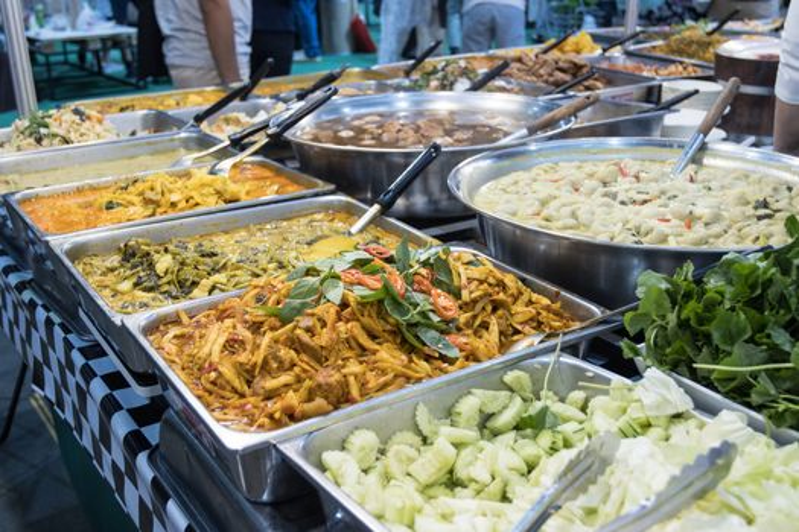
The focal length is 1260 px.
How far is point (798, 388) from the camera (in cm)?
124.1
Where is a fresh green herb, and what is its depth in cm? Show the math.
Pixel: (387, 295)
Edges: (286, 278), (455, 294)
Apparent span = √((455 − 286)² + (294 − 278)²) = 170 px
Physical span ≈ 18.6 cm
Distance = focal length × physical span ÷ apparent span = 1260 × 18.6 ÷ 170 = 137.9 cm
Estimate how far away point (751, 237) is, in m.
1.57
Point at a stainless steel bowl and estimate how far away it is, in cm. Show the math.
Pixel: (396, 160)
Edges: (302, 166), (572, 120)
Apparent span = √((572 − 302)² + (166 − 120)²) = 274 px
Physical span ≈ 41.5 cm
Distance = focal length × physical span ÷ apparent span = 1260 × 41.5 ÷ 274 = 190.8 cm
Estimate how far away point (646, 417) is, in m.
1.24
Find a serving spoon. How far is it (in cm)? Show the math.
Pixel: (274, 128)
Edges: (209, 172), (335, 87)
Apparent span = √((335 − 209)² + (172 − 87)²) = 152 px
Physical span ≈ 24.9 cm
Distance = focal length × physical span ÷ apparent span = 1260 × 24.9 ÷ 152 = 206.4 cm
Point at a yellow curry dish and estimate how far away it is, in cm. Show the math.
Pixel: (349, 333)
Edges: (172, 367), (556, 303)
Apparent span = √((556 − 172)² + (367 − 303)²) = 389 px
Physical span ≈ 42.1 cm
Distance = focal length × physical span ÷ apparent span = 1260 × 42.1 ÷ 389 = 136.4 cm
